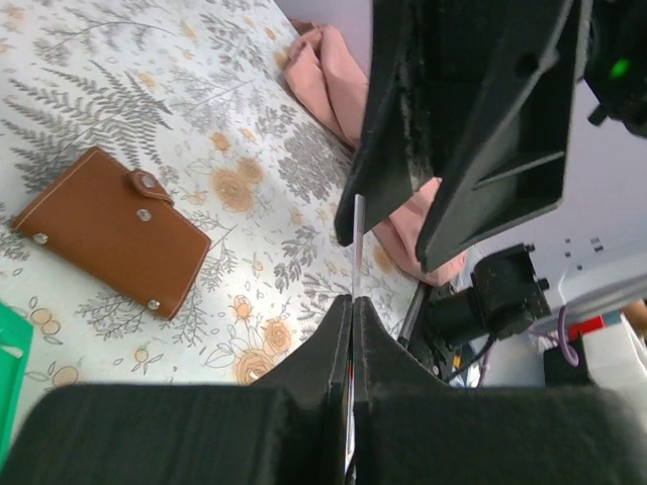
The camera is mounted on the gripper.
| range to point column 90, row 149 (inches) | 11.9 |
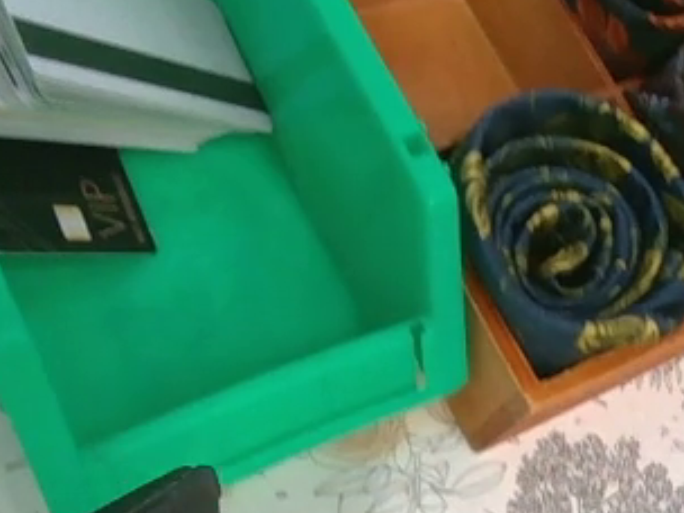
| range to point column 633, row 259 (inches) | 12.2 |
